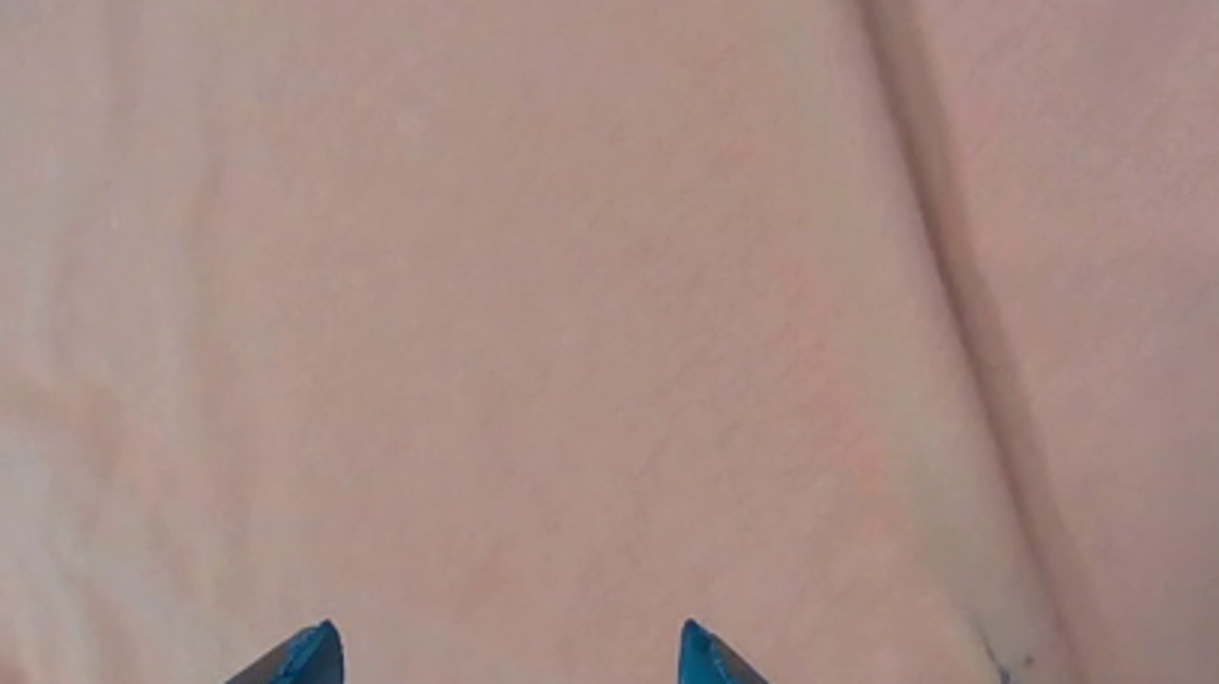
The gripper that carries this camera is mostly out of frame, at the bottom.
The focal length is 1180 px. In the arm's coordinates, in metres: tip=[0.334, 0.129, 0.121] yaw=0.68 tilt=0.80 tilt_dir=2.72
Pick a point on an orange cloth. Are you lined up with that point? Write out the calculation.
Orange cloth: pixel (885, 237)
Where the gripper would land if lowered straight down: (745, 515)
Gap right in the picture ≈ 0.026 m
Gap up in the picture ≈ 0.056 m
Picture right, in the arm's axes = (cos(yaw), sin(yaw)) = (cos(0.68), sin(0.68)) = (0.778, 0.629)
Picture up, in the arm's axes = (-sin(yaw), cos(yaw)) = (-0.629, 0.778)
Move = gap right · picture right + gap up · picture up = 0.026 · (0.778, 0.629) + 0.056 · (-0.629, 0.778) = (-0.015, 0.060) m
New position = tip + move = (0.334, 0.129) + (-0.015, 0.060) = (0.319, 0.189) m
Length of the move = √((-0.015)² + 0.060²) = 0.062 m
Lined up (within 0.02 m)? 0.062 ≥ 0.02, so no
